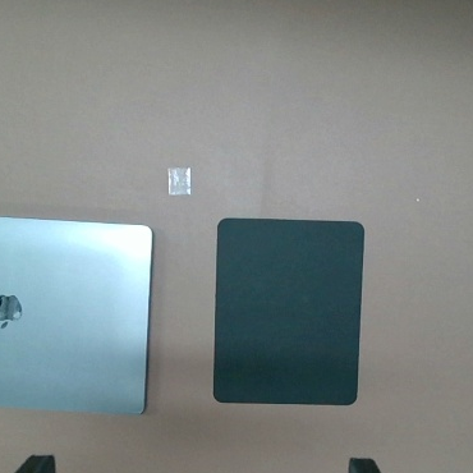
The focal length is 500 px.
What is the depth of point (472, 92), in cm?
54.2
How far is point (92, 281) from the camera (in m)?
0.542
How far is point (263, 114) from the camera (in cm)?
54.2
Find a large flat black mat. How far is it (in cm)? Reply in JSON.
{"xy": [289, 311], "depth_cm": 55.6}
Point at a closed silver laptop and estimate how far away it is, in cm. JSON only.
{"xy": [13, 313], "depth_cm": 54.4}
